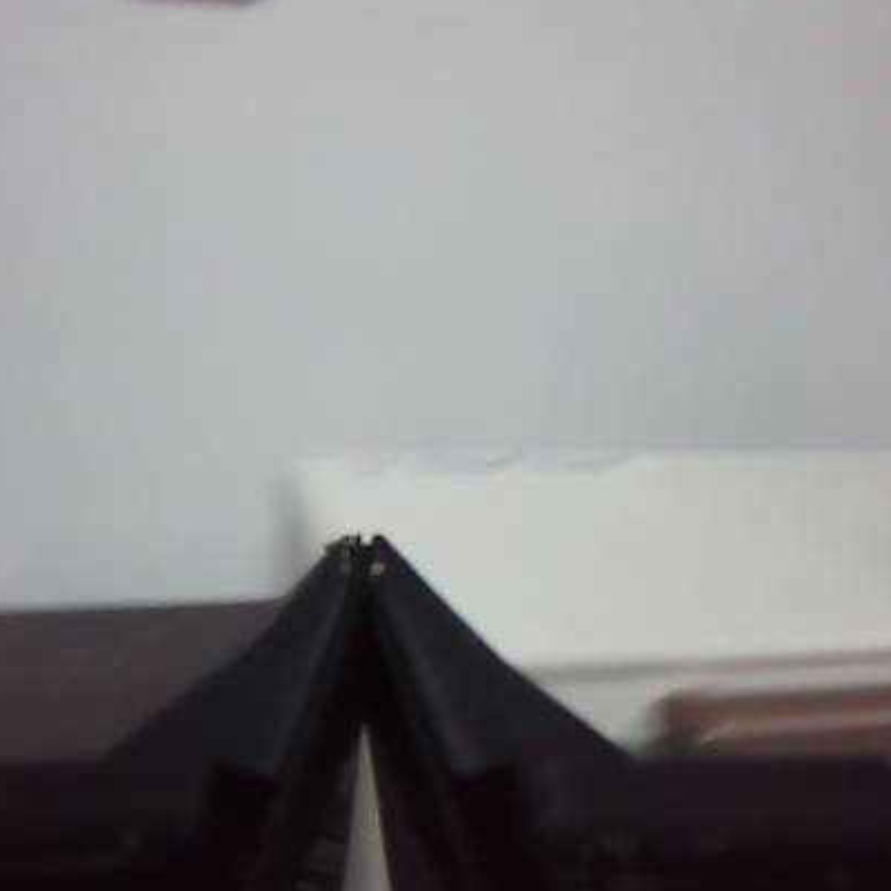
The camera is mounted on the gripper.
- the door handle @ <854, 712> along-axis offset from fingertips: 12.3 centimeters
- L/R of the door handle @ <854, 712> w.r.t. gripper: right
